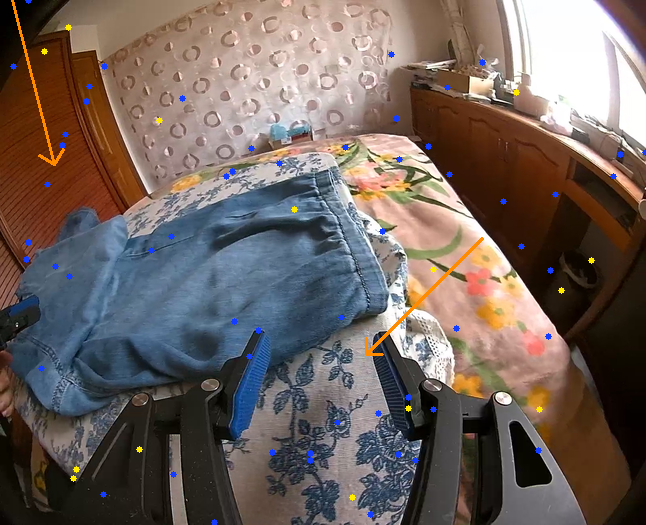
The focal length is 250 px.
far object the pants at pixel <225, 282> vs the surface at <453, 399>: The pants at pixel <225, 282>
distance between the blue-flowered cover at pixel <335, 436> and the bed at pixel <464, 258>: 51.3 centimeters
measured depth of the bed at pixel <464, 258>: 49.5 centimeters
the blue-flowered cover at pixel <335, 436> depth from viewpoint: 10.6 centimeters
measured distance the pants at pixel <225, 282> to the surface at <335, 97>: 182.8 centimeters
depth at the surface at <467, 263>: 48.4 centimeters
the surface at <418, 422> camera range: 6.3 centimeters
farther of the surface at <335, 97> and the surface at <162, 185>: The surface at <162, 185>
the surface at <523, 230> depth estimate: 82.4 centimeters
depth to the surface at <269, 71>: 131.0 centimeters
